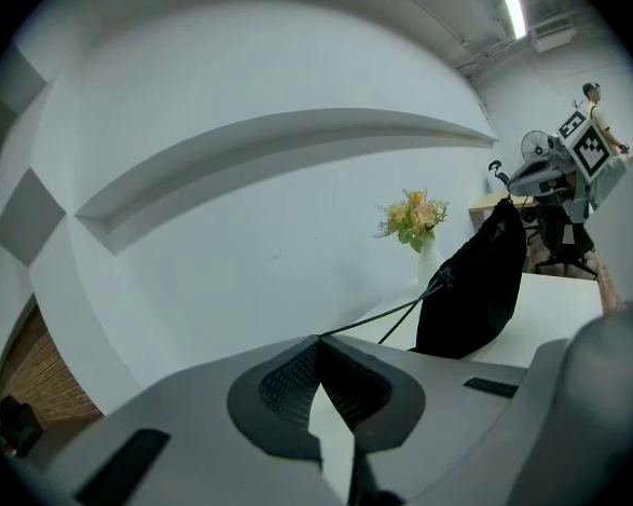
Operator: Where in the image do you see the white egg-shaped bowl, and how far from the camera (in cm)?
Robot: This photo doesn't show any white egg-shaped bowl.
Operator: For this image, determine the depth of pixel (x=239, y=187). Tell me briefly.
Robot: Around 53.5 centimetres.
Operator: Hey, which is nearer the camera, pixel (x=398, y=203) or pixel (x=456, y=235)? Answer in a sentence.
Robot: That would be pixel (x=398, y=203).
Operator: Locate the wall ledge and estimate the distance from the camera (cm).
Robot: (x=294, y=133), 57.7 centimetres
